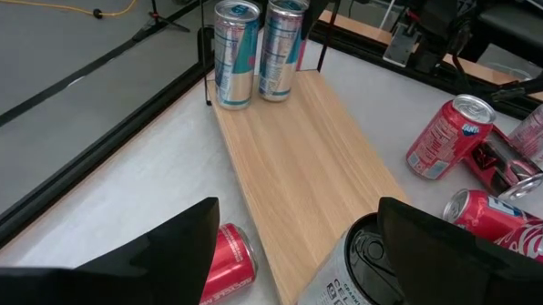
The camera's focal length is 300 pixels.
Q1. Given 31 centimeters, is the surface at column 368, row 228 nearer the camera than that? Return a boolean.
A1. true

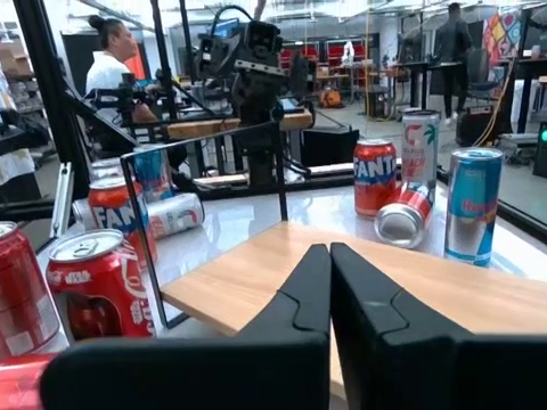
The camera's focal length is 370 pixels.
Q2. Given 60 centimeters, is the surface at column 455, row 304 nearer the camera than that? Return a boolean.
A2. true

